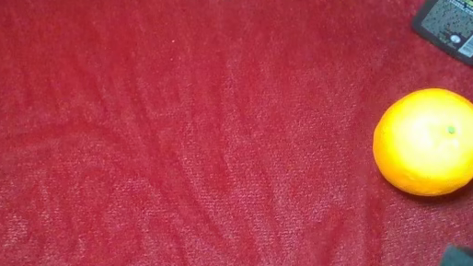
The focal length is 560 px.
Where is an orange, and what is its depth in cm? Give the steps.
Pixel: (424, 134)
Edges: (423, 89), (423, 195)
Apparent size = 195 - 89 = 106 px
Physical size ≈ 7.5 cm
Distance from the camera = focal length × physical size / apparent size = 560 × 7.5 / 106 = 39.6 cm
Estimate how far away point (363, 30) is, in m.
0.474
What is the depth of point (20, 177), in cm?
42.9
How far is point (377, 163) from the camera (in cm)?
41.8
